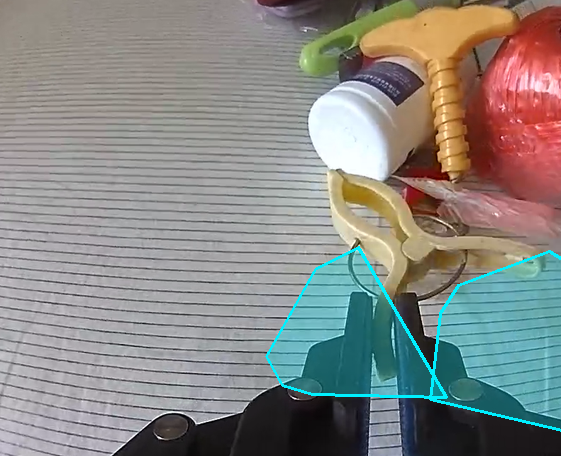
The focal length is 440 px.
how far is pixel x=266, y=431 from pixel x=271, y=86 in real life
About 209 mm.
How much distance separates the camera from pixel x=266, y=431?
About 73 mm.
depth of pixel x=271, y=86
About 246 mm.
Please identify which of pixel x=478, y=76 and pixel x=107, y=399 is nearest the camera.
Pixel x=107, y=399.
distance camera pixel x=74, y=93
About 239 mm.
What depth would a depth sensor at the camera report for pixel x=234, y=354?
About 167 mm.
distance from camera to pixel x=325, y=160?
About 211 mm.
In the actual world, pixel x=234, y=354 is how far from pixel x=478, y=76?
About 174 mm.
